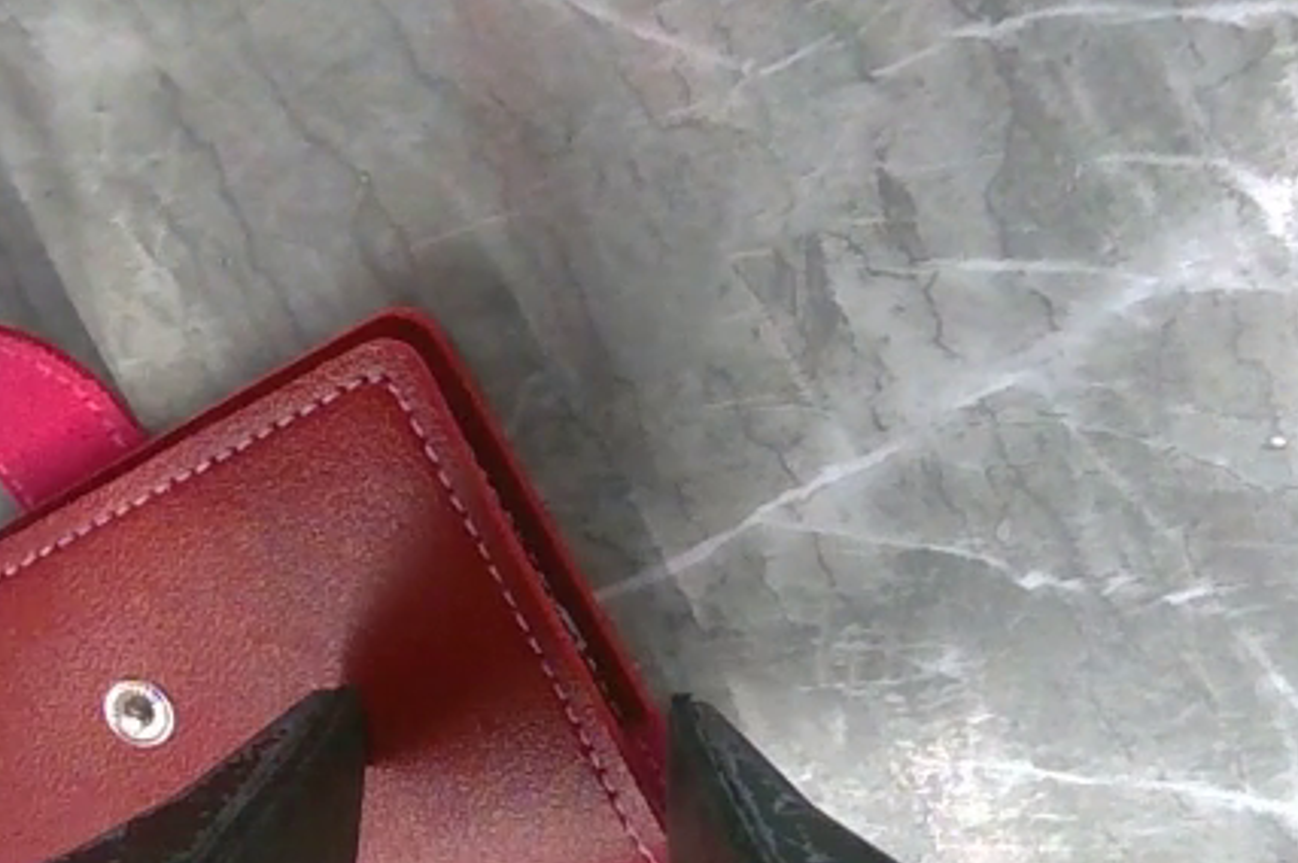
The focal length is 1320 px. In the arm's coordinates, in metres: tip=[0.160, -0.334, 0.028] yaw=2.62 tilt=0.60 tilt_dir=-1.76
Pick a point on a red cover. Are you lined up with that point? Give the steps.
Red cover: at (314, 548)
Where the gripper would land if it went straight down: (511, 723)
Gap right in the image ≈ -0.022 m
Gap up in the image ≈ 0.020 m
Image right, in the arm's axes = (cos(yaw), sin(yaw)) = (cos(2.62), sin(2.62)) = (-0.867, 0.498)
Image up, in the arm's axes = (-sin(yaw), cos(yaw)) = (-0.498, -0.867)
Move = gap right × image right + gap up × image up = -0.022 × (-0.867, 0.498) + 0.020 × (-0.498, -0.867) = (0.009, -0.028) m
Target = tip + move = (0.160, -0.334) + (0.009, -0.028) = (0.169, -0.362) m
Distance to move = √(0.009² + (-0.028)²) = 0.029 m
Lined up (within 0.02 m)? 0.029 ≥ 0.02, so no
